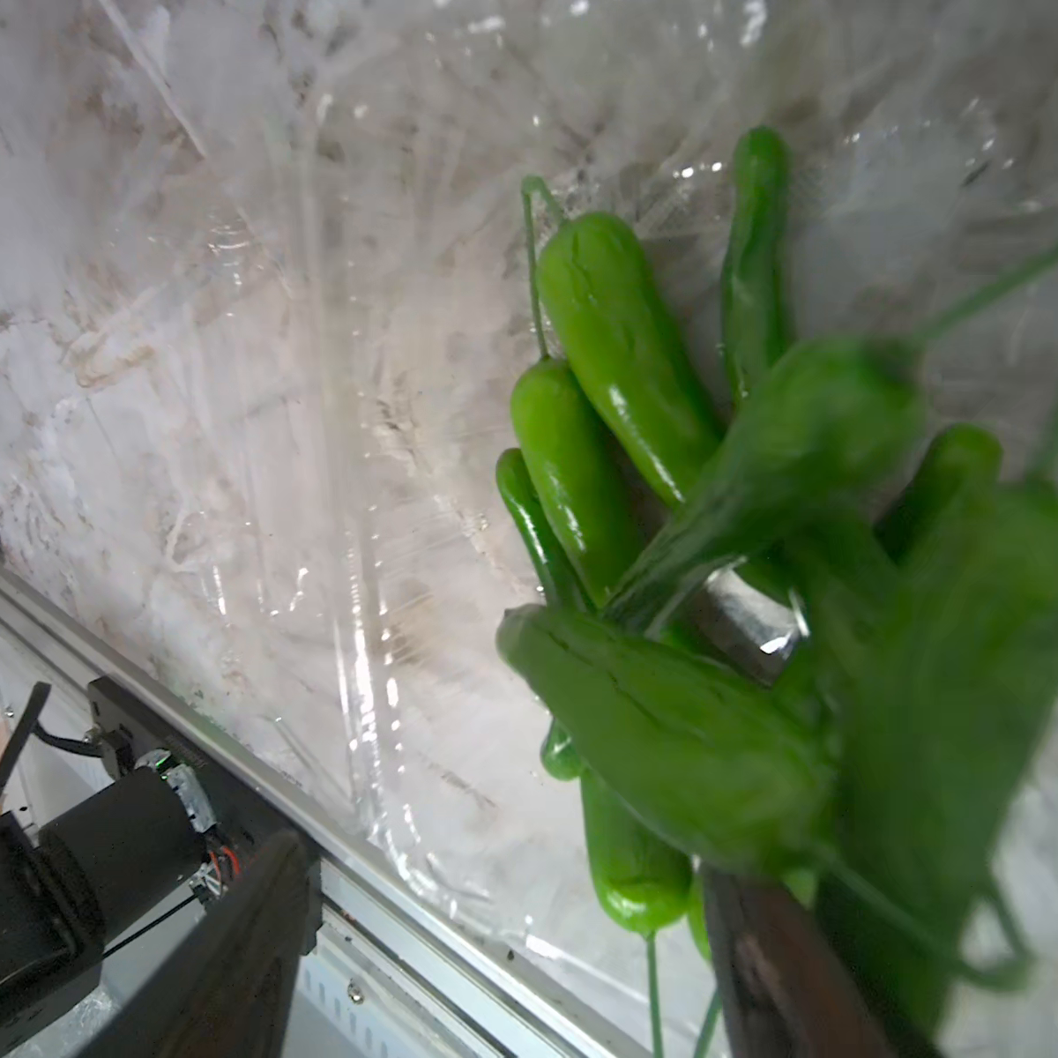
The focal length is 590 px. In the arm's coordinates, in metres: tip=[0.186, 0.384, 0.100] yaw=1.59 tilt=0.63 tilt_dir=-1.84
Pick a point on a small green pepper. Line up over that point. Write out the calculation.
Small green pepper: at (756, 321)
Where the gripper would land: (677, 660)
Gap right in the image ≈ 0.013 m
Gap up in the image ≈ 0.078 m
Image right, in the arm's axes = (cos(yaw), sin(yaw)) = (cos(1.59), sin(1.59)) = (-0.019, 1.000)
Image up, in the arm's axes = (-sin(yaw), cos(yaw)) = (-1.000, -0.019)
Move = gap right × image right + gap up × image up = 0.013 × (-0.019, 1.000) + 0.078 × (-1.000, -0.019) = (-0.078, 0.012) m
Target = tip + move = (0.186, 0.384) + (-0.078, 0.012) = (0.108, 0.396) m
Distance to move = √((-0.078)² + 0.012²) = 0.079 m
Lined up already (within 0.02 m)? 0.079 ≥ 0.02, so no
